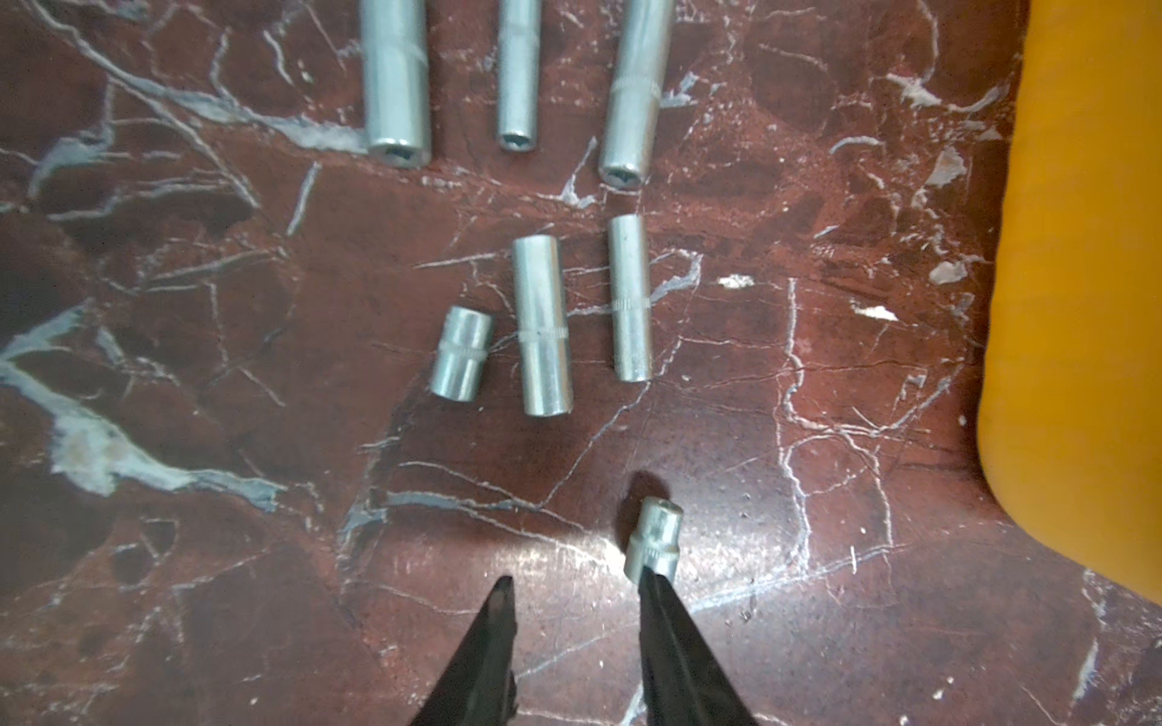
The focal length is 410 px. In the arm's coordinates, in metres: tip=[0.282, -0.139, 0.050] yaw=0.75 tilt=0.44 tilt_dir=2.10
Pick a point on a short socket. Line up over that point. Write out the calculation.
Short socket: at (654, 539)
Spot straight below the gripper: (568, 521)
Error right in the image ≈ 0.026 m
Error up in the image ≈ -0.003 m
Image right, in the arm's axes = (cos(yaw), sin(yaw)) = (cos(0.75), sin(0.75)) = (0.732, 0.682)
Image up, in the arm's axes = (-sin(yaw), cos(yaw)) = (-0.682, 0.732)
Move = error right × image right + error up × image up = 0.026 × (0.732, 0.682) + (-0.003) × (-0.682, 0.732) = (0.021, 0.016) m
New position = tip + move = (0.282, -0.139) + (0.021, 0.016) = (0.303, -0.123) m
Distance to move = √(0.021² + 0.016²) = 0.026 m
Lined up already (within 0.02 m)? 0.026 ≥ 0.02, so no
